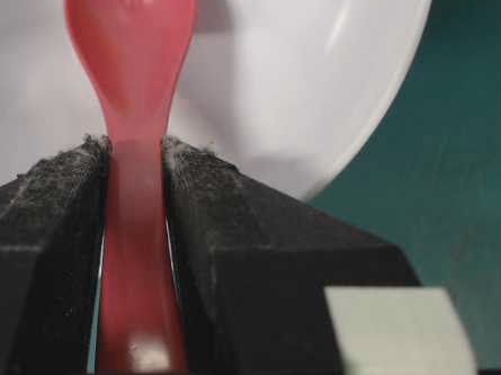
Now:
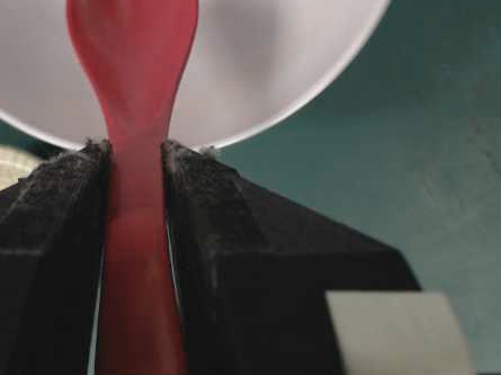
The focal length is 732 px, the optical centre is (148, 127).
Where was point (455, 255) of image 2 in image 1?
out of view
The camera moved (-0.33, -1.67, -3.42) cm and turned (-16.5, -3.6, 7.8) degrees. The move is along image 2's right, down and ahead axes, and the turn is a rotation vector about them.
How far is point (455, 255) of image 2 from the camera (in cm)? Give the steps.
Match in image 1: out of view, so can't triangulate
Estimated depth ~ 28.4 cm
